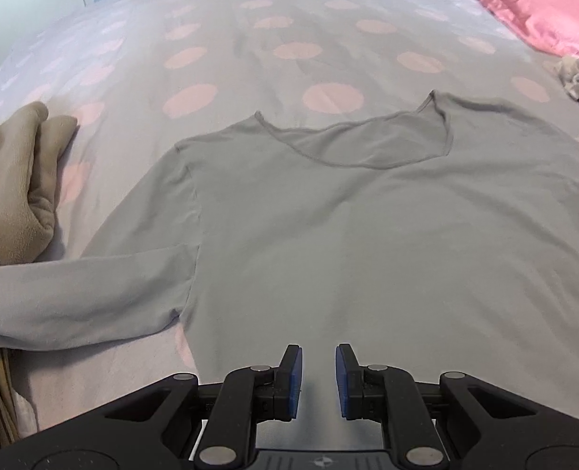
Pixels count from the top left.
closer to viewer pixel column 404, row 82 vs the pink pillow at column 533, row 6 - Pixel column 404, row 82
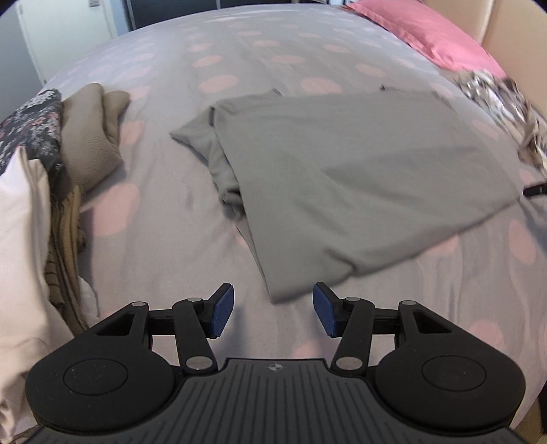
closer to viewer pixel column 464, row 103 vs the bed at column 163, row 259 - The bed at column 163, row 259
